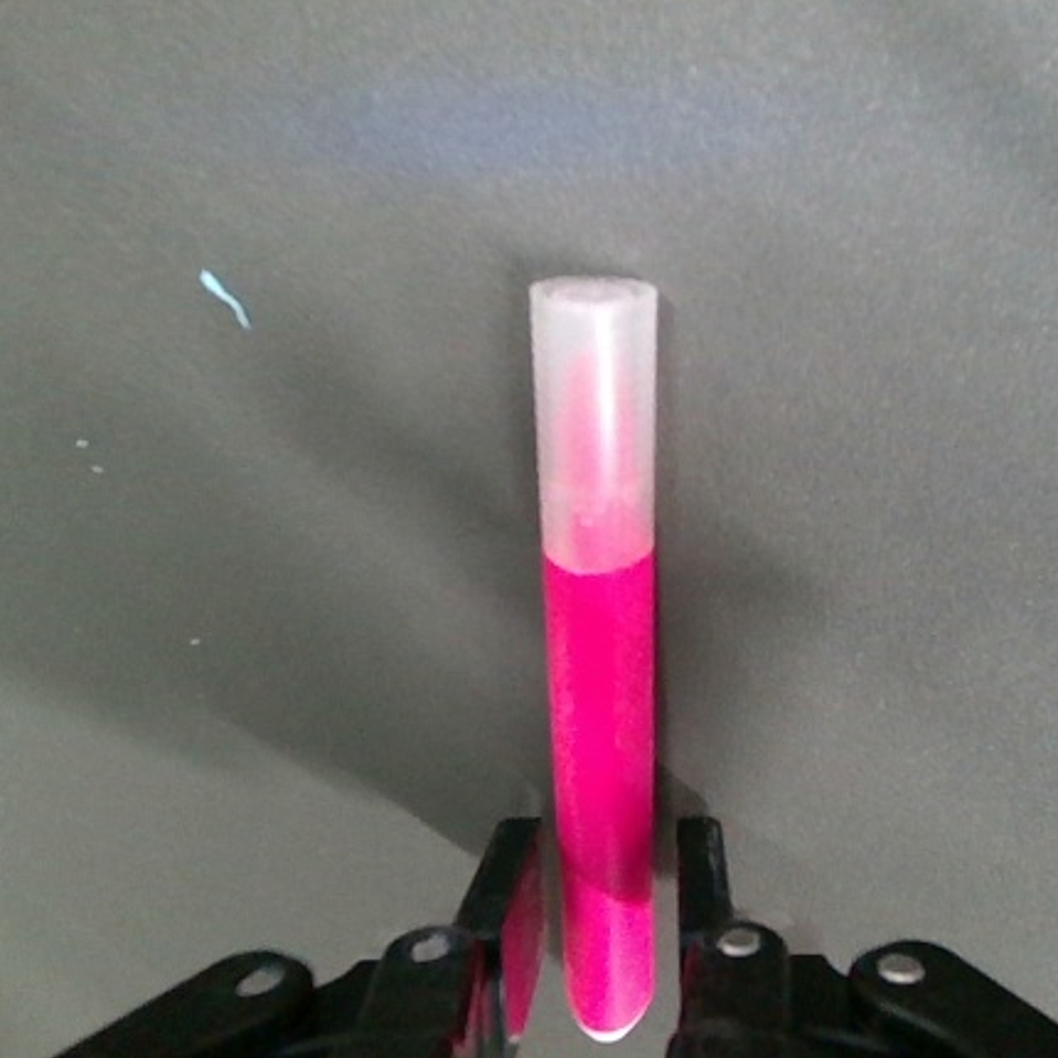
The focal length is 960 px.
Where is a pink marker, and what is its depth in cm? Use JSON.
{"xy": [596, 343], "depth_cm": 10.8}
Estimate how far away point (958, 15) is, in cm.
10.4
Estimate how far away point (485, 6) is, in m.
0.109
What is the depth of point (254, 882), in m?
0.180
